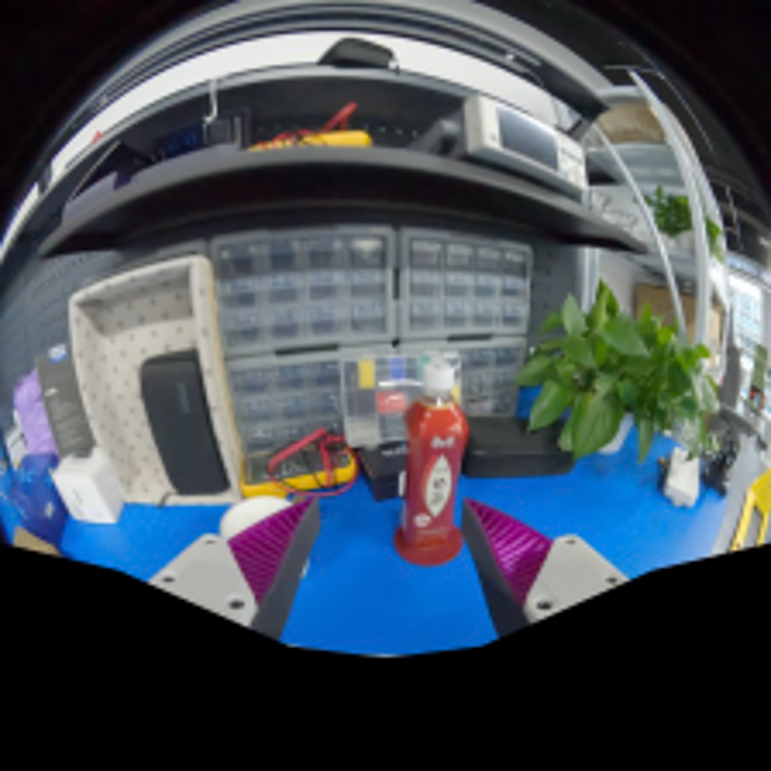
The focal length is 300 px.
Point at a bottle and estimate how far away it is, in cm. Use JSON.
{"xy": [438, 428], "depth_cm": 25.3}
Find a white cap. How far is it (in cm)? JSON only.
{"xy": [438, 376], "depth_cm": 25.4}
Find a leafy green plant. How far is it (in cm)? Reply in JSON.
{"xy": [607, 366], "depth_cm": 40.6}
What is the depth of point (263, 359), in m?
0.435
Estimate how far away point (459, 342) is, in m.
0.529
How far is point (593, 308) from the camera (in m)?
0.427
